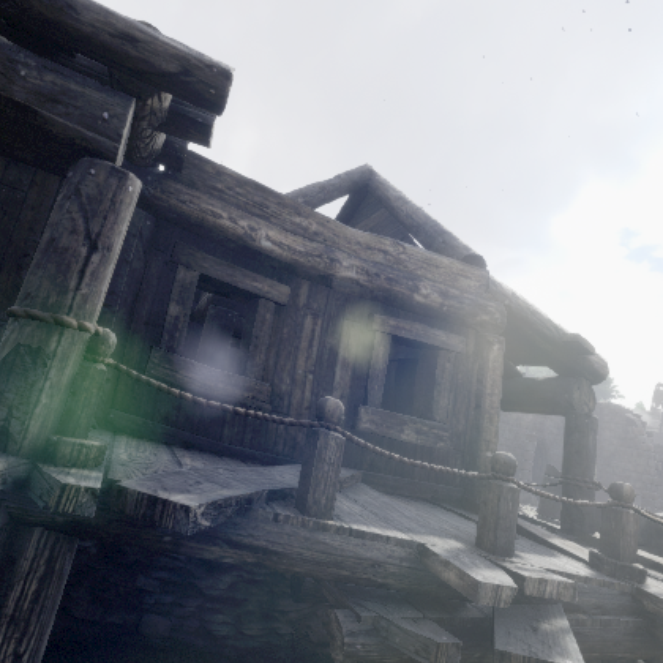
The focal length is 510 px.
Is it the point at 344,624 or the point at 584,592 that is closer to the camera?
the point at 344,624

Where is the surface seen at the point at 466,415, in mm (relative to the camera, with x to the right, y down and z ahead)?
(1703, 1089, 6545)

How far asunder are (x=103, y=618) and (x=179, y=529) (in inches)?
122

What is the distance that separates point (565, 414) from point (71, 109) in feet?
24.2

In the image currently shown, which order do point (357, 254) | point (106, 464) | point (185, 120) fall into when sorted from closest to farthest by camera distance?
point (106, 464), point (185, 120), point (357, 254)

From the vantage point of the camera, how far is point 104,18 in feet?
9.63

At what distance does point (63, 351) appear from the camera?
2.69 m

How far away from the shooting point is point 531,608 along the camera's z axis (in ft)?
12.0

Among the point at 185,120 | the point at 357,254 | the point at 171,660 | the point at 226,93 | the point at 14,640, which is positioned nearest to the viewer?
the point at 14,640

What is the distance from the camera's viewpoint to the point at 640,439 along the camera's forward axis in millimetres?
28839

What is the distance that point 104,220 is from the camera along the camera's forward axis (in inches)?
116

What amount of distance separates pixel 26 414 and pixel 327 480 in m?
1.82

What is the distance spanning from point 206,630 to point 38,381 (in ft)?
11.8

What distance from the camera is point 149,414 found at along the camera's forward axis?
4979 millimetres

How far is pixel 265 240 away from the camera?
5.65 m

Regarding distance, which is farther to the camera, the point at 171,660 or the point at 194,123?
the point at 171,660

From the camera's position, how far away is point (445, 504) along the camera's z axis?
238 inches

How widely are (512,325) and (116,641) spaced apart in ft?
20.1

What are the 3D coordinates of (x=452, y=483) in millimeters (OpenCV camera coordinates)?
(1496, 1921, 6382)

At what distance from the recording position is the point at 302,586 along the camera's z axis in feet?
12.9

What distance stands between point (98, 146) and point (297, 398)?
3402mm

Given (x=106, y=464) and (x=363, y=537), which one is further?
(x=363, y=537)

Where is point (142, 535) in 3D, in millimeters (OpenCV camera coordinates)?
(-1045, 1129, 2677)
